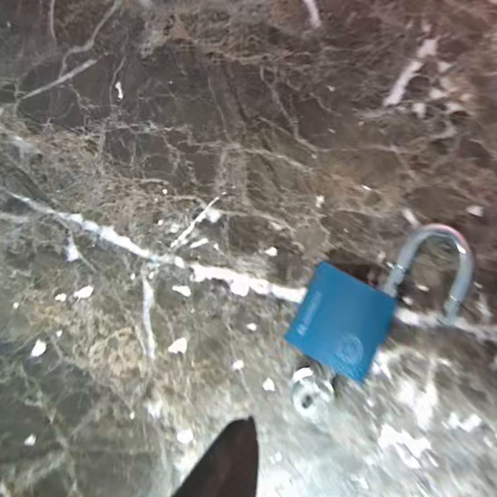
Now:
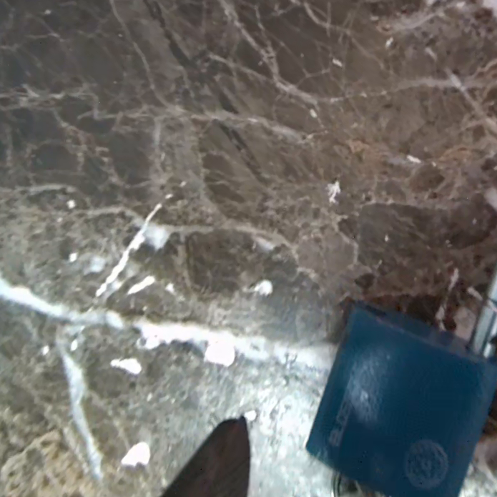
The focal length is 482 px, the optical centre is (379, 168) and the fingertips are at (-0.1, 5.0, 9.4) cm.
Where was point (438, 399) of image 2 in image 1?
[360, 313]
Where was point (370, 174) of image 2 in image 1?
[341, 193]
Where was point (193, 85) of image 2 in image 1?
[248, 133]
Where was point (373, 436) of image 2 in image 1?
[322, 331]
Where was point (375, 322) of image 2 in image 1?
[331, 269]
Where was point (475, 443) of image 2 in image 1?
[379, 345]
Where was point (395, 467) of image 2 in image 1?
[333, 349]
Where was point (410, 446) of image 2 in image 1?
[342, 337]
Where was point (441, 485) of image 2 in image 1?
[358, 363]
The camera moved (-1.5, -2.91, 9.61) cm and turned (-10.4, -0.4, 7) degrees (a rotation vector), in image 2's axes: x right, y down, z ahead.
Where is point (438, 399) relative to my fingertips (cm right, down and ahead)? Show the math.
Match in image 1: (360, 313)
Lens distortion: small
With the camera's turn undone = (360, 313) rotated by (10.4, 0.4, -7) degrees = (376, 223)
Disparity in y = 223 - 399 = -176 px
Pixels from centre = 223 - 168 = 55 px
Depth = (focal length * move down - pixels from centre * move ahead) / disparity = (482 * (-2.91) - 55 * 9.61) / (-176) = (-1402.62 - 528.55) / (-176) = -1931.17 / (-176) = 11.0 cm
Right of the camera ~ 1.3 cm
Down from the camera ~ 4.9 cm
From the fingertips = (right, down, depth) - fingertips = (1.3, 4.9, 11.0) - (-0.1, 5.0, 9.4) = (1.4, -0.1, 1.6) cm
Would the fingertips close on that exact spot? maybe
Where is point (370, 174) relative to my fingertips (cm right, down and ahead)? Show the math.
Match in image 1: (341, 193)
Lens distortion: small
With the camera's turn undone = (341, 193) rotated by (10.4, 0.4, -7) degrees = (342, 110)
Disparity in y = 110 - 174 = -64 px
Pixels from centre = 110 - 168 = -58 px
Depth = (focal length * move down - pixels from centre * move ahead) / disparity = (482 * (-2.91) - (-58) * 9.61) / (-64) = (-1402.62 - (-557.38)) / (-64) = -845.24 / (-64) = 13.2 cm
Right of the camera = (x - centre x) * depth / focal length = (370 - 379) * 13.2 / 482 = -0.2 cm
Down from the camera = (y - centre y) * depth / focal length = (174 - 168) * 13.2 / 482 = 0.2 cm
From the fingertips = (right, down, depth) - fingertips = (-0.2, 0.2, 13.2) - (-0.1, 5.0, 9.4) = (-0.1, -4.8, 3.8) cm
Would the fingertips close on that exact spot? no
